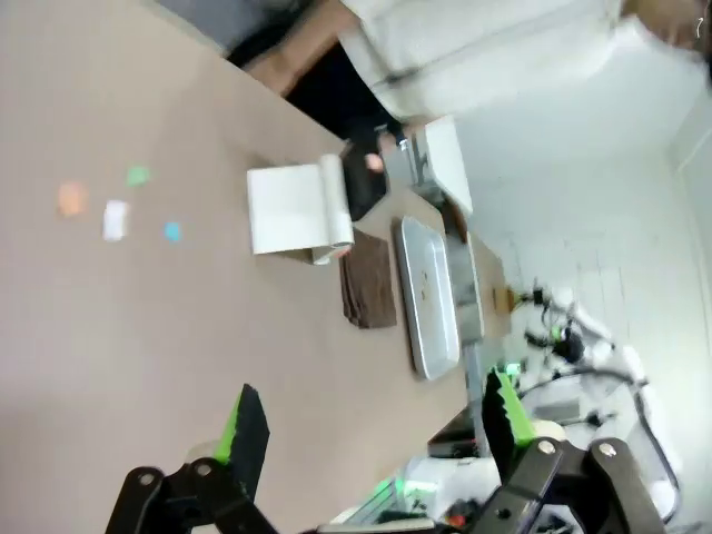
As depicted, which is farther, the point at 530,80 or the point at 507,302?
the point at 507,302

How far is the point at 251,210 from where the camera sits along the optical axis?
0.445m

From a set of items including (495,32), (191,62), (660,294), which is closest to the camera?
(191,62)

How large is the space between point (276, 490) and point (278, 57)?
26.24 inches

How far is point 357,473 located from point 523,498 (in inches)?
20.84

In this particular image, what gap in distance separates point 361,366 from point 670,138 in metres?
4.462

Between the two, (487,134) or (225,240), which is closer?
(225,240)

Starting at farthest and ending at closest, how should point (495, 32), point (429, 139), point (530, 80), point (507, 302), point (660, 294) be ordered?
point (660, 294) → point (507, 302) → point (429, 139) → point (530, 80) → point (495, 32)

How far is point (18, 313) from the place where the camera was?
20.3 cm

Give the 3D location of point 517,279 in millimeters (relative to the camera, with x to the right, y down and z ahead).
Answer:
(1655, -88, 4117)

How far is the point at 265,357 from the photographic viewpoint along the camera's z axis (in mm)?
432

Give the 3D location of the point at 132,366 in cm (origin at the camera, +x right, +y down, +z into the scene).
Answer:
(-18.8, 6.4, 28.6)

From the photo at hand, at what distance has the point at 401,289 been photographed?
0.822 metres

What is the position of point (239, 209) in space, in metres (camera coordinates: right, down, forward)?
(-0.140, -0.088, 0.430)

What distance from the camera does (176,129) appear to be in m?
0.357

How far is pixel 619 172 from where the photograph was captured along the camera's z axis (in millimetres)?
3691

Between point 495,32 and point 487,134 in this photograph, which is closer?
point 495,32

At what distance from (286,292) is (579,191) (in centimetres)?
435.0

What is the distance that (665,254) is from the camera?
3293mm

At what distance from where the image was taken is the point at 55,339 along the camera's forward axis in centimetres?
22.8

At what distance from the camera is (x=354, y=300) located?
0.621 metres

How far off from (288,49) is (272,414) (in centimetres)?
58.7

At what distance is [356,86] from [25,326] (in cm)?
68.0
